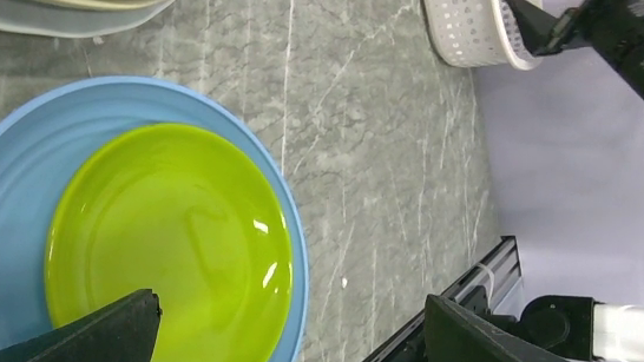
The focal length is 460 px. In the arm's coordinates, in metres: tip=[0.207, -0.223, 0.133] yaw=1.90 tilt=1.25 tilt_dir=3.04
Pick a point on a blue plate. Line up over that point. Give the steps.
Blue plate: at (5, 192)
Spot straight below the gripper: (102, 307)
Offset right in the picture ≈ -0.051 m
Offset up in the picture ≈ 0.045 m
Picture right, in the arm's axes = (cos(yaw), sin(yaw)) = (cos(1.90), sin(1.90)) = (-0.323, 0.946)
Picture up, in the arm's axes = (-sin(yaw), cos(yaw)) = (-0.946, -0.323)
Move = offset right × picture right + offset up × picture up = -0.051 × (-0.323, 0.946) + 0.045 × (-0.946, -0.323) = (-0.026, -0.063) m
New position = tip + move = (0.207, -0.223) + (-0.026, -0.063) = (0.181, -0.286) m
Length of the move = √((-0.026)² + (-0.063)²) = 0.068 m
Already lined up (within 0.02 m)? 0.068 ≥ 0.02, so no
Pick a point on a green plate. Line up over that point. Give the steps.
Green plate: at (166, 212)
Spot straight below the gripper: (102, 307)
Offset right in the picture ≈ 0.025 m
Offset up in the picture ≈ 0.051 m
Picture right, in the arm's axes = (cos(yaw), sin(yaw)) = (cos(1.90), sin(1.90)) = (-0.323, 0.946)
Picture up, in the arm's axes = (-sin(yaw), cos(yaw)) = (-0.946, -0.323)
Move = offset right × picture right + offset up × picture up = 0.025 × (-0.323, 0.946) + 0.051 × (-0.946, -0.323) = (-0.056, 0.007) m
New position = tip + move = (0.207, -0.223) + (-0.056, 0.007) = (0.151, -0.216) m
Length of the move = √((-0.056)² + 0.007²) = 0.056 m
Already lined up (within 0.02 m)? 0.056 ≥ 0.02, so no
